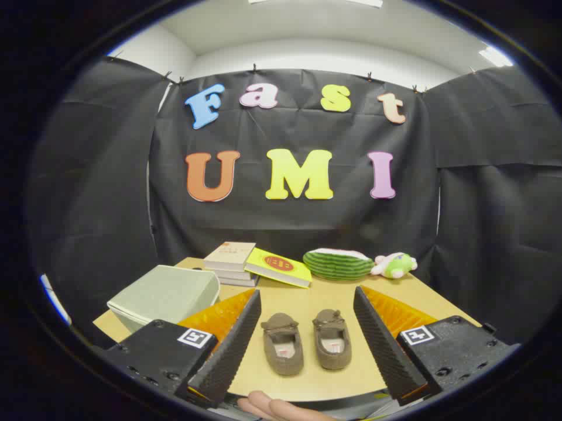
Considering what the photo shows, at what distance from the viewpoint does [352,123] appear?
1.021 metres

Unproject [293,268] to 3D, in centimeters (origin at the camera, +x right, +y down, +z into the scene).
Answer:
(5.1, 29.2, 80.4)

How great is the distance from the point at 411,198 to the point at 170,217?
1.533m

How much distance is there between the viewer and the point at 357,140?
1014mm

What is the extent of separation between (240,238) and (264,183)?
38.4cm

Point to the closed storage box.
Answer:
[165,297]

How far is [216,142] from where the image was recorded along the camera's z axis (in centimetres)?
106.6

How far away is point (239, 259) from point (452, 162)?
4.430 feet

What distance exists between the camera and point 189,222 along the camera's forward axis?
108.4 cm

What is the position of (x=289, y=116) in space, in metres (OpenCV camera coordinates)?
(0.034, -0.658, 1.035)

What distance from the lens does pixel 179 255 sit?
110.2 cm

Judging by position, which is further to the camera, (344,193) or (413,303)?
(344,193)

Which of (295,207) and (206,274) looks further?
(295,207)

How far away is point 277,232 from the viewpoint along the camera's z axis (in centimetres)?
106.7

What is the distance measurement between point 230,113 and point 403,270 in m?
1.375

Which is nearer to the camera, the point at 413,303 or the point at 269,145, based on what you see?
the point at 413,303

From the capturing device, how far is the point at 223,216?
1.078m

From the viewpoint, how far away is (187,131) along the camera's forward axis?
41.99 inches
